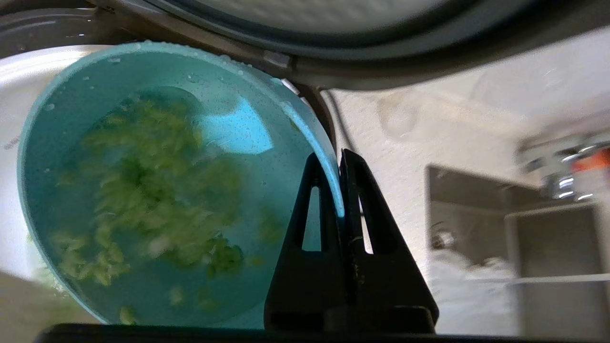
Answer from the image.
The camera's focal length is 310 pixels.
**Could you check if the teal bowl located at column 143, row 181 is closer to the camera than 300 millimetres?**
yes

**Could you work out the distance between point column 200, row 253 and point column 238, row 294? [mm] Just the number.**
29

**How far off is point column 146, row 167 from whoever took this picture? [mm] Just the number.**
150

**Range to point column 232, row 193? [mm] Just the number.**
155

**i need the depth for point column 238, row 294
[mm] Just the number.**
145

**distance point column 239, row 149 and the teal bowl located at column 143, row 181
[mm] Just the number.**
50

